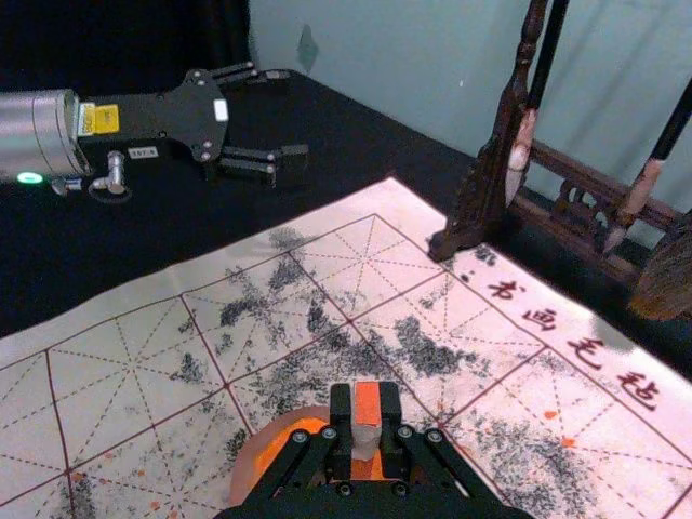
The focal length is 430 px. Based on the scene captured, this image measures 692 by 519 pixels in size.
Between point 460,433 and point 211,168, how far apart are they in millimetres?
228

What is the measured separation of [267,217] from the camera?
16.57 inches

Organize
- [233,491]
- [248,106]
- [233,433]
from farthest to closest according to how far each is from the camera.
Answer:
[248,106]
[233,433]
[233,491]

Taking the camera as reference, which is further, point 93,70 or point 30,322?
point 93,70

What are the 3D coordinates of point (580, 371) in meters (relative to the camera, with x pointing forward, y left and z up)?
(0.276, -0.155, -0.073)

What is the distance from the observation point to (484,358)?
28.9cm

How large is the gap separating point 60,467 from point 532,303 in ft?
1.089

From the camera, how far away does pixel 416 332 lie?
12.18 inches

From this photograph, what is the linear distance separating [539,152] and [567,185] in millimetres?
29

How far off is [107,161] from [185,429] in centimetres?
18.3

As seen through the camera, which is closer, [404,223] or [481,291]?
[481,291]

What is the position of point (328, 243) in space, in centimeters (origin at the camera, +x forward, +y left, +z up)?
(38.8, 1.4, 1.4)

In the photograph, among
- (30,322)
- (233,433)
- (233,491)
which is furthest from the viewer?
(30,322)

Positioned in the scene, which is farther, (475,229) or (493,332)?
(475,229)

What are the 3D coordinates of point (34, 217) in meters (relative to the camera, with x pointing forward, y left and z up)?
(0.427, 0.313, 0.042)

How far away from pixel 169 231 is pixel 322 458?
0.330 m

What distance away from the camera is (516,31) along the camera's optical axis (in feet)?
1.282

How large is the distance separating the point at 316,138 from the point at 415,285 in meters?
0.281

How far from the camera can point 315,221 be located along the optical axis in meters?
0.413

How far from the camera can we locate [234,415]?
267 millimetres

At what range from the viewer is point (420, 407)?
0.874 feet

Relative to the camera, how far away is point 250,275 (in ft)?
1.187

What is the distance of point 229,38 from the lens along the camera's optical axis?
0.800m
